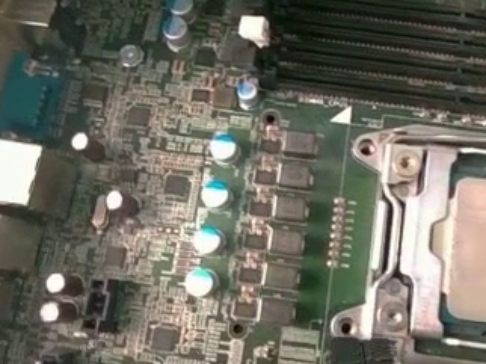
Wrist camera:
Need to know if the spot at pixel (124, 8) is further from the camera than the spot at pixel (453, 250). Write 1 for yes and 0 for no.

1

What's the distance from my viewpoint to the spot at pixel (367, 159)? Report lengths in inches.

7.4 inches

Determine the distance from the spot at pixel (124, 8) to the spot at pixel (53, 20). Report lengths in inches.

1.2 inches

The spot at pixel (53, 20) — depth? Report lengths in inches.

7.3 inches

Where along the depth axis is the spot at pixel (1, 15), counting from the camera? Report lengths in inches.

7.2 inches

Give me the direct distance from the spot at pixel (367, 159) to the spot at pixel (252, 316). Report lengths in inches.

2.3 inches

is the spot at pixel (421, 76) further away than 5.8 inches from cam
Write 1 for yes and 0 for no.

1

